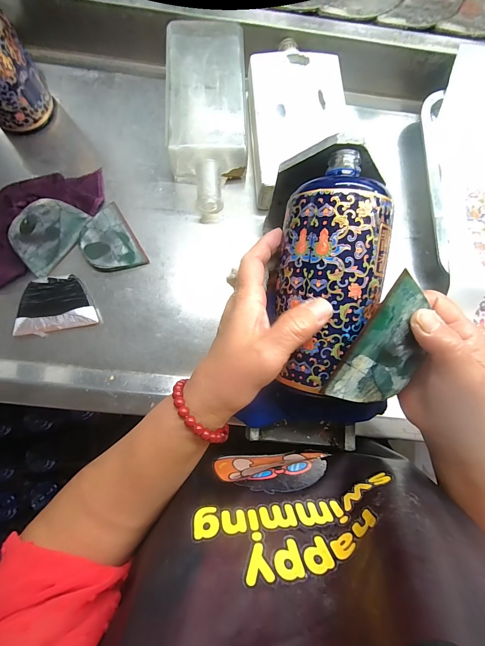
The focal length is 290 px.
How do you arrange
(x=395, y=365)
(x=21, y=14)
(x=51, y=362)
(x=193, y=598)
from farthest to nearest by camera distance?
1. (x=21, y=14)
2. (x=51, y=362)
3. (x=395, y=365)
4. (x=193, y=598)

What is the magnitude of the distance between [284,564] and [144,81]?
0.522 meters

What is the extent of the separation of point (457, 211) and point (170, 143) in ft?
1.140

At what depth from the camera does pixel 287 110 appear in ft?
1.043

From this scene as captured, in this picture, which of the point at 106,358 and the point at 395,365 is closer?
the point at 395,365

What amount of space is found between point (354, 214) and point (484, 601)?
234 mm

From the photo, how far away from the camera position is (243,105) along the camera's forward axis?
1.070 feet

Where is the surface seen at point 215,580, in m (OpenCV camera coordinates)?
(-0.016, 0.150, 0.168)

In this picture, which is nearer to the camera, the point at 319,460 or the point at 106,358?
the point at 319,460

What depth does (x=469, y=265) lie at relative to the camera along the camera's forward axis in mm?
329

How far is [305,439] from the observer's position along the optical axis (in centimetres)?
29.3

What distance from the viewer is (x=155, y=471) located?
0.708ft

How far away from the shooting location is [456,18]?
0.377 metres

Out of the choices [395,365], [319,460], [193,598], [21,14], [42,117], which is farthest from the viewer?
[21,14]

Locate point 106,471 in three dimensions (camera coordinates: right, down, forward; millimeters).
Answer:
(-103, 113, 218)

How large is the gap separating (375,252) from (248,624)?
233 mm

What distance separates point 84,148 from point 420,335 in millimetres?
420

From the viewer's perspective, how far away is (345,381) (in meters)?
0.204

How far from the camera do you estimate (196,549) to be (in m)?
0.184

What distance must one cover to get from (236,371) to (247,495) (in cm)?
11.2

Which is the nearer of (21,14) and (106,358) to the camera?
(106,358)

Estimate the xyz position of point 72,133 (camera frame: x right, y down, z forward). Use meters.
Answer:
(-0.214, -0.239, 0.362)

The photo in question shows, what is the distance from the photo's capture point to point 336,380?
20.2 cm
